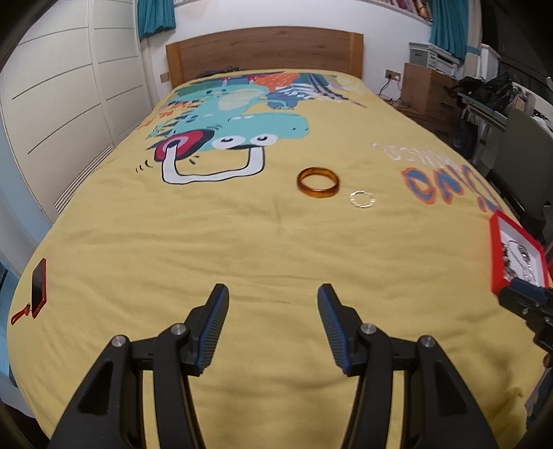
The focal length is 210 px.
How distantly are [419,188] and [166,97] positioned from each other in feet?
4.900

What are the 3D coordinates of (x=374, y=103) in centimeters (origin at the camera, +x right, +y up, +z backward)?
(54.3, 69.6, -89.2)

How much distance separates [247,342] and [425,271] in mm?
244

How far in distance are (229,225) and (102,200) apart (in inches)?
15.21

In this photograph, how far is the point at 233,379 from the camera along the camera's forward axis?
17.3cm

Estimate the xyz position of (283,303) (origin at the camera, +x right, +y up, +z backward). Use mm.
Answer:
(11, -78, -227)

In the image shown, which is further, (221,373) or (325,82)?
(325,82)

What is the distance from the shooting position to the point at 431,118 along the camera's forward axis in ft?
3.920

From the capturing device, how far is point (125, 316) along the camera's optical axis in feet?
0.696

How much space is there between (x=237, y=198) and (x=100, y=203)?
377 millimetres

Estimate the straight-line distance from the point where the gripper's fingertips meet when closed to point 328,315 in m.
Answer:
0.044

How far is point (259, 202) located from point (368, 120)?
1.991 ft

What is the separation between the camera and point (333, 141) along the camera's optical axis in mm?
483

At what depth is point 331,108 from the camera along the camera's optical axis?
72.3 centimetres

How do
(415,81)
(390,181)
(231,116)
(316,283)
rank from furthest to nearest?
(415,81) → (231,116) → (390,181) → (316,283)

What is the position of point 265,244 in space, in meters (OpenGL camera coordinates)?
(-0.011, -0.016, -0.281)

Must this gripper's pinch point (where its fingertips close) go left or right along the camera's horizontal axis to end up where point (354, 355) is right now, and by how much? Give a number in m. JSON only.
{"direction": "right", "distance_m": 0.031}

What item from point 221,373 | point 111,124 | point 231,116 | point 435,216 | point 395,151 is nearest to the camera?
point 221,373

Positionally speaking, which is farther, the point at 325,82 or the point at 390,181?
the point at 325,82

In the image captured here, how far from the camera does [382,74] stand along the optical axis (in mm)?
1296

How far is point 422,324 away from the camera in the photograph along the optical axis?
0.185 m

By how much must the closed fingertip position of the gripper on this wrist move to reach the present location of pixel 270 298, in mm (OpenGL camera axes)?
(-3, -39, -101)

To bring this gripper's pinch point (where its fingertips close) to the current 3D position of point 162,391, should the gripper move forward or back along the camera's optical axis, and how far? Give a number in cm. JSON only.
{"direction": "back", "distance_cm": 8.7}

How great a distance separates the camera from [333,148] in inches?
17.76

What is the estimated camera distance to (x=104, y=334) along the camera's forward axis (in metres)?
0.191

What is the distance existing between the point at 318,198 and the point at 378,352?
11.56 inches

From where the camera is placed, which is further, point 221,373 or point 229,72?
point 229,72
